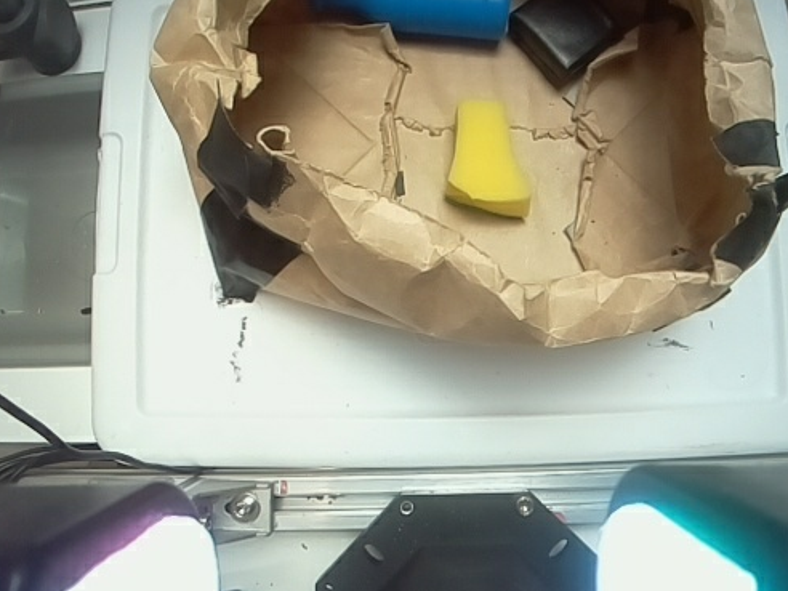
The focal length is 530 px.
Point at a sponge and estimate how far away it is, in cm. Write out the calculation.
Location: (487, 160)
Opposite edges: (485, 212), (501, 105)
Size in pixels = sqrt((501 - 485)**2 + (212 - 105)**2) = 108 px
True size ~ 6.0 cm
Depth = focal length * true size / size in pixels = 530 * 6.0 / 108 = 29.4 cm
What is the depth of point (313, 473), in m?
0.286
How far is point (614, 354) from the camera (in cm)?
28.6
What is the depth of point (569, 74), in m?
0.279
